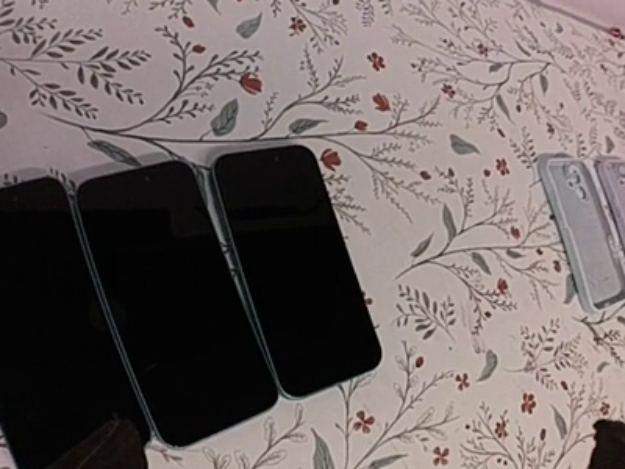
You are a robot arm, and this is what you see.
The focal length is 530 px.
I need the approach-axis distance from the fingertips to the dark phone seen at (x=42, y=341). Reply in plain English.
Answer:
Along where the gripper points, the separation between its tips and the dark phone seen at (x=42, y=341) is 9.9 cm.
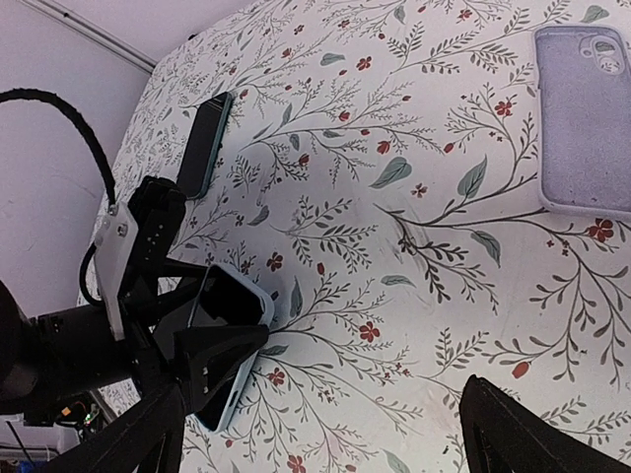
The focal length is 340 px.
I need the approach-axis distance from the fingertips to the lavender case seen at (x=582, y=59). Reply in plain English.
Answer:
Along where the gripper points, the separation between its tips and the lavender case is 14.0 cm.
